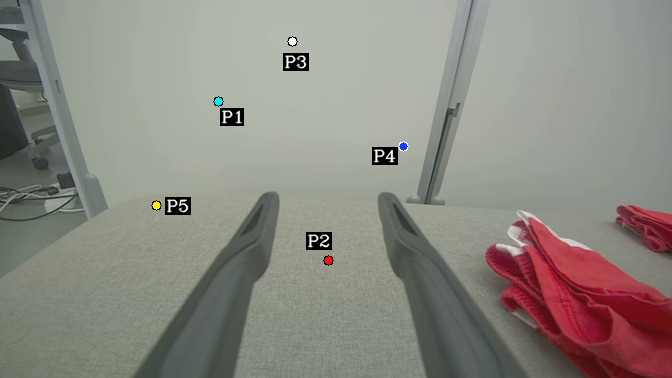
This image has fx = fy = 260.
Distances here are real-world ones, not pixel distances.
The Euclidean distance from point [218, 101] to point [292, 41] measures 24.8 centimeters.
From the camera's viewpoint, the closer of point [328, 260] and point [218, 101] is point [328, 260].
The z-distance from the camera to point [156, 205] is 43.2 centimeters.
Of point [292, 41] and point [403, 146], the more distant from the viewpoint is point [403, 146].
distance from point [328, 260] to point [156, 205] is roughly 32.3 centimeters
